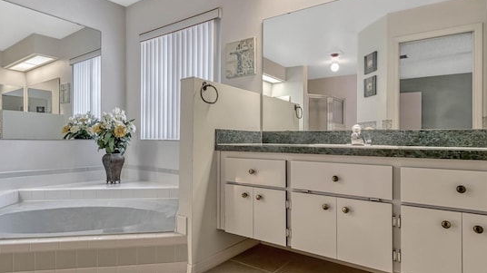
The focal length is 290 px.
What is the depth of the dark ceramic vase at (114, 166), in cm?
285.7
